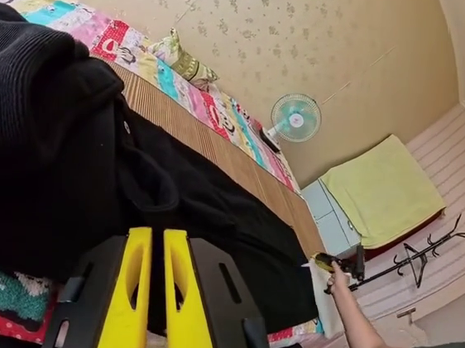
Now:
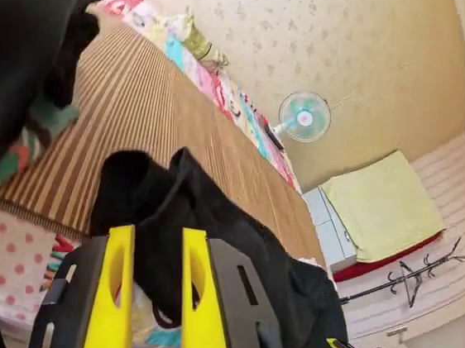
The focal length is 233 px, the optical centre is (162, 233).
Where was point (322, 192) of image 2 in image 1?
[322, 184]
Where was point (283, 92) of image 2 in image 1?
[273, 96]
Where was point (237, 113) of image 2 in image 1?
[232, 128]
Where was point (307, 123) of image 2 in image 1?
[299, 124]
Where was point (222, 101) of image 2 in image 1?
[216, 120]
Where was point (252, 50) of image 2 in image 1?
[239, 61]
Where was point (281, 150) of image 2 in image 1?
[277, 153]
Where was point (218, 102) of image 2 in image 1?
[213, 123]
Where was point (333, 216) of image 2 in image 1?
[335, 206]
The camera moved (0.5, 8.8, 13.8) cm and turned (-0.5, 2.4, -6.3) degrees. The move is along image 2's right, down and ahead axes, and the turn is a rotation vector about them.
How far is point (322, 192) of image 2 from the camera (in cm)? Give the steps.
Same point in image 1: (322, 184)
Lens distortion: too large to triangulate
Depth ≈ 246.3 cm
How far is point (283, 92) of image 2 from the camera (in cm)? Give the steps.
Same point in image 1: (273, 96)
Lens distortion: too large to triangulate
Depth ≈ 168.3 cm
